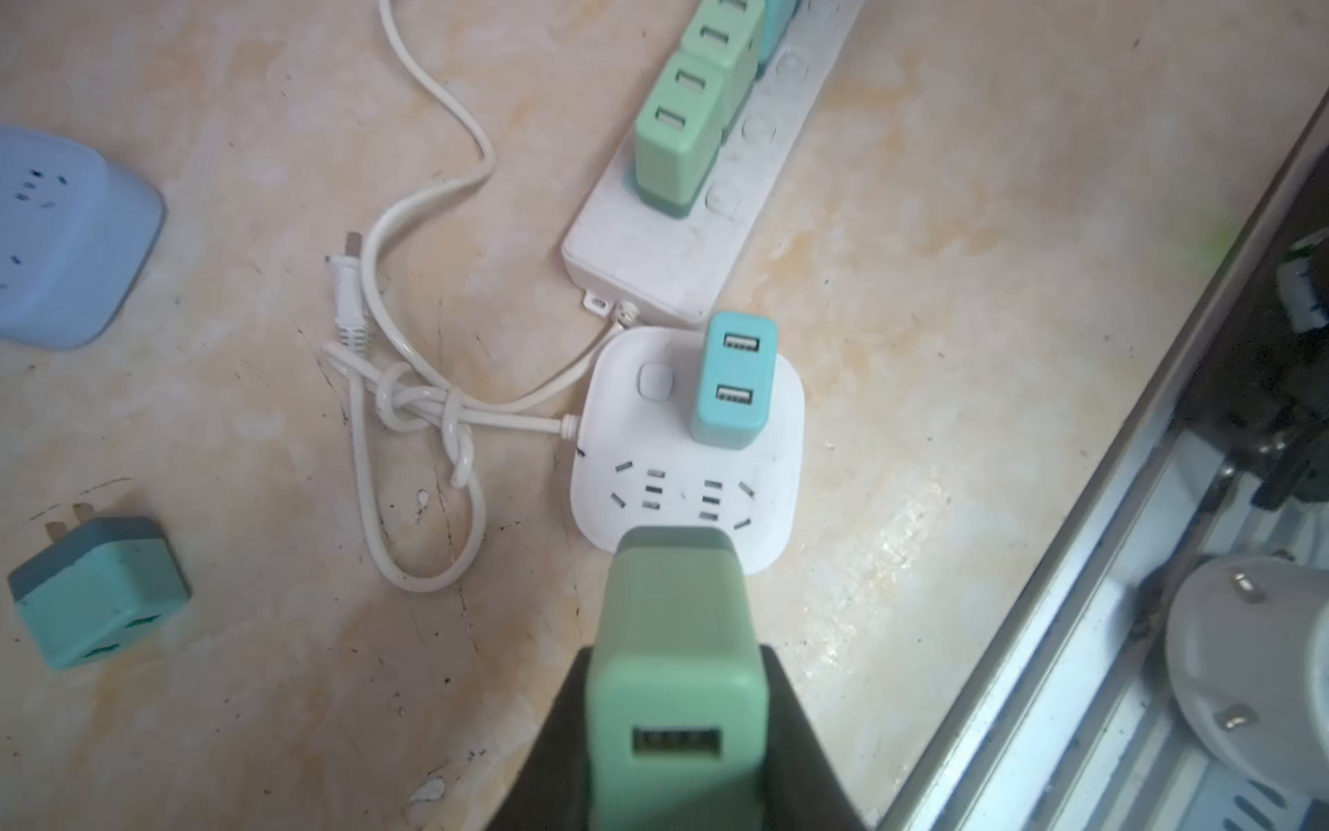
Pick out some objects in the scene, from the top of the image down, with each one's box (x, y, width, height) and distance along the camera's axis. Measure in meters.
1. long white power strip: [562, 0, 302, 327], 0.224 m
2. white power cable: [323, 0, 314, 593], 0.210 m
3. teal plug adapter: [691, 312, 87, 137], 0.162 m
4. white square power strip: [570, 327, 234, 247], 0.203 m

